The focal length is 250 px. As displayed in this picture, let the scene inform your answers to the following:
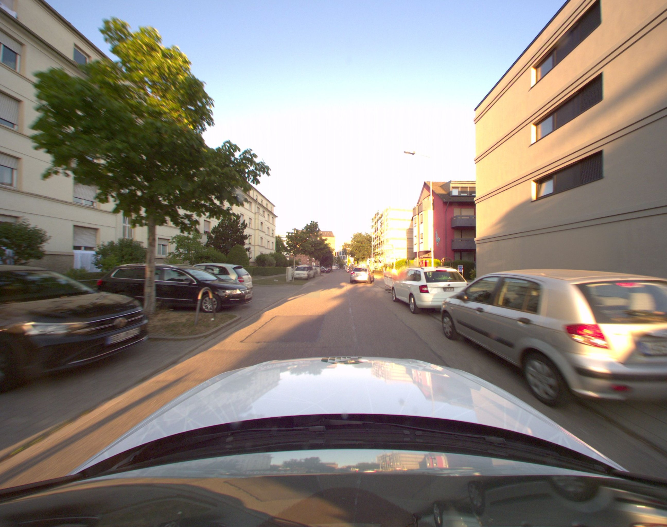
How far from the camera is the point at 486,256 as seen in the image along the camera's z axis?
16.8m

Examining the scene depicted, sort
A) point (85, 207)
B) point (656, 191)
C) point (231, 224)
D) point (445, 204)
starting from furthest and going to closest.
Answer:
point (445, 204) → point (231, 224) → point (85, 207) → point (656, 191)

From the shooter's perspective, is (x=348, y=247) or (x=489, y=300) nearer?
(x=489, y=300)

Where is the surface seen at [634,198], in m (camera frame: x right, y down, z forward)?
(9.86, -2.09, 8.30)

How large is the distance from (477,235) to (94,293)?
19.8 metres

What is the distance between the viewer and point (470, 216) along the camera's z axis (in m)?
30.2

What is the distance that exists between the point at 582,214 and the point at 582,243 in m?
1.16

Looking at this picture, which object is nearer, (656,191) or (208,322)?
(208,322)

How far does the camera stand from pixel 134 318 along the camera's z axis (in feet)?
13.2

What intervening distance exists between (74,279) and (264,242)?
1901 inches

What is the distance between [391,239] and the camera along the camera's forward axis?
51833 millimetres

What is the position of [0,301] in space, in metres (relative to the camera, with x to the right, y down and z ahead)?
(-4.34, 0.51, 3.21)

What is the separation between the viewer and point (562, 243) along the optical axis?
37.1ft

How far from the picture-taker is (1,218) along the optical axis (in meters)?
12.4

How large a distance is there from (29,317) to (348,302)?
7872mm

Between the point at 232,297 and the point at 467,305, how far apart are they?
21.8ft

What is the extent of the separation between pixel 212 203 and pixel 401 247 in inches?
1879

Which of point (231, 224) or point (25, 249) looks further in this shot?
point (231, 224)

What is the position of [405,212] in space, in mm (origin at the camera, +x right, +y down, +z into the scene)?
(14338, -10379, 52991)

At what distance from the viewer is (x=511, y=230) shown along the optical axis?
14.3m

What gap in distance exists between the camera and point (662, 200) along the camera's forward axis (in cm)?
751

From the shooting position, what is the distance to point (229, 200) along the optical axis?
6.66 metres

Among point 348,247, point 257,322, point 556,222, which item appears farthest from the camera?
point 348,247
